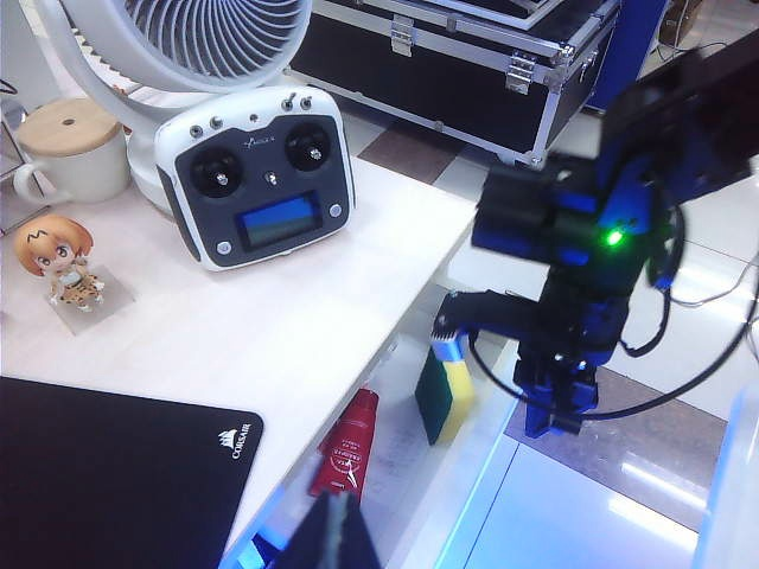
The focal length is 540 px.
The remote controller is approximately 175 mm in width.
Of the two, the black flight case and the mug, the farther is the black flight case.
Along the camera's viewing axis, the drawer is 460 mm out.
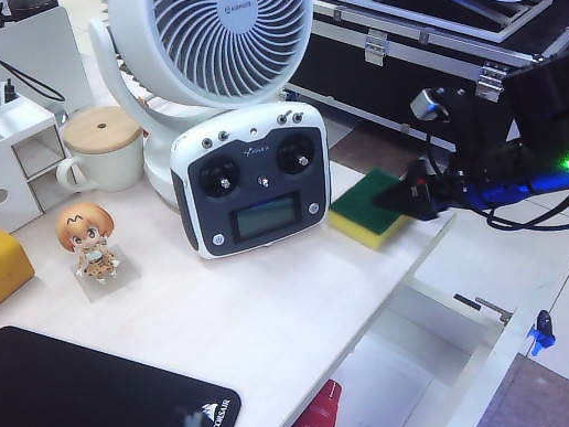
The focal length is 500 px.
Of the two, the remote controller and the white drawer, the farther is the white drawer.
